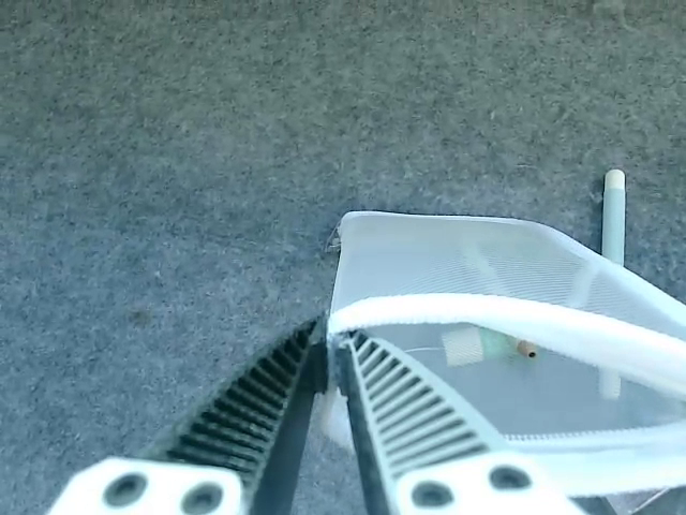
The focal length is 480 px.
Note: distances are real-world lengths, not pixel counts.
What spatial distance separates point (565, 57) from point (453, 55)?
6.7cm

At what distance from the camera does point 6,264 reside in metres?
0.285

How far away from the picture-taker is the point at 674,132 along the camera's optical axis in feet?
0.932

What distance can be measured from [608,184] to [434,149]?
10.0 centimetres

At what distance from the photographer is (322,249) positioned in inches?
11.10

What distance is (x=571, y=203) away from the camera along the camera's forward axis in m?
0.280

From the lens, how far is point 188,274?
0.282 m

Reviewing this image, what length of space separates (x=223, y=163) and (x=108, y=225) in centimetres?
7.7

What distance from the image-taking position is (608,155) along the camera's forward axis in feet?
0.930

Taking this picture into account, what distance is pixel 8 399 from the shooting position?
0.274 m

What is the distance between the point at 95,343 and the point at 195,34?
0.645 ft

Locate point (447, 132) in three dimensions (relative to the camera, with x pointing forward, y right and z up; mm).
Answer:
(289, 62, 79)

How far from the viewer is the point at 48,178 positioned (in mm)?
292

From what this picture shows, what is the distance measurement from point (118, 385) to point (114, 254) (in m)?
0.075

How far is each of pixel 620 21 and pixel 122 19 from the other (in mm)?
309

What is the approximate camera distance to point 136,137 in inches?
11.60

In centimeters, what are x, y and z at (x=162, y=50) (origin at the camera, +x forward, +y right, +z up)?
(30.2, -11.3, 13.3)

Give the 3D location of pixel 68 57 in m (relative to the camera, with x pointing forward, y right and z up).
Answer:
(0.304, -0.173, 0.129)
